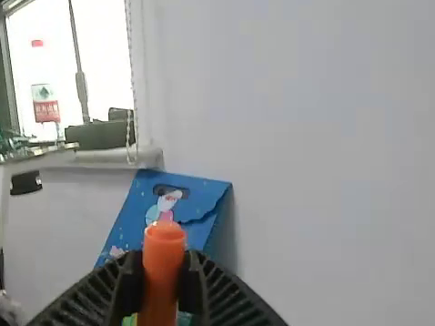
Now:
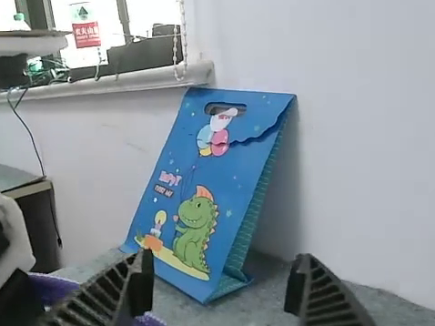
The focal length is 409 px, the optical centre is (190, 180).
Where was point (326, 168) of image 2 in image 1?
[257, 248]
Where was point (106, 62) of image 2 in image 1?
[63, 139]
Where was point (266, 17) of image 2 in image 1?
[206, 117]
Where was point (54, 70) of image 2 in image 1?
[11, 139]
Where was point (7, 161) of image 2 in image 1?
out of view
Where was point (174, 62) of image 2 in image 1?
[126, 145]
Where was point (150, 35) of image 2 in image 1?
[106, 118]
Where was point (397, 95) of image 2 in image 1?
[310, 190]
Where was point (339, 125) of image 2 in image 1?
[267, 211]
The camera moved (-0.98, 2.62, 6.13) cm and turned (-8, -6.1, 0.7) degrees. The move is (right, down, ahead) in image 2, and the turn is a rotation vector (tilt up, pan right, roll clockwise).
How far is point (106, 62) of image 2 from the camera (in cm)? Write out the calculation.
In image 1: (63, 139)
Lens distortion: small
Corrected for the turn = (63, 139) rotated by (8, 6.1, -0.7) degrees = (106, 83)
Disparity in y = 83 - 62 = 21 px
Pixels from centre = 83 - 180 = -97 px
Depth = (focal length · move down - pixels from centre · move ahead) / disparity = (409 · 2.62 - (-97) · 6.13) / 21 = (1071.58 - (-594.61)) / 21 = 1666.19 / 21 = 79.3 cm
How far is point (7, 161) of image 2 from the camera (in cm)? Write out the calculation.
In image 1: out of view, so can't triangulate
Estimated depth ≈ 148.3 cm
